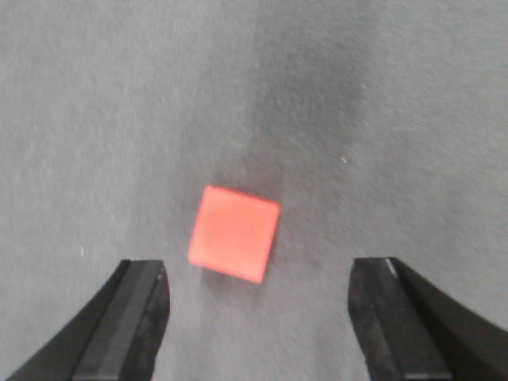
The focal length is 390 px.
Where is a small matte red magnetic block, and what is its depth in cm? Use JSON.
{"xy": [235, 226], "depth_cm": 17.8}
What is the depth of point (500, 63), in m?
0.203
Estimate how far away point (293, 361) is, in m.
0.208
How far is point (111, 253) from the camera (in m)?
0.218
